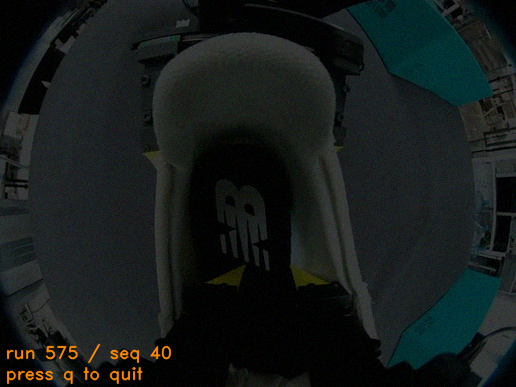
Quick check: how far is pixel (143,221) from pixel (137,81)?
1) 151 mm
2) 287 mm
1
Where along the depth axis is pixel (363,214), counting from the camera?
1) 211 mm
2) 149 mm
2
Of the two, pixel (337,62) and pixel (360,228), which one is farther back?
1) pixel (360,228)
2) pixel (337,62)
1
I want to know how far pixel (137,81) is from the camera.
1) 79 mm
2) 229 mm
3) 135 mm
3
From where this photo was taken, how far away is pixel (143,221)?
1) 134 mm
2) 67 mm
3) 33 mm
1
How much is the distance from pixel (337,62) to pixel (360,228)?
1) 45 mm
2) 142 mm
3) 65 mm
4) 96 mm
2
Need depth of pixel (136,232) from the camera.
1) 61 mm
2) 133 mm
2
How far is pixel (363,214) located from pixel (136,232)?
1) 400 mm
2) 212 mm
2
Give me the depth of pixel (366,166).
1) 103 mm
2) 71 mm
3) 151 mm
3
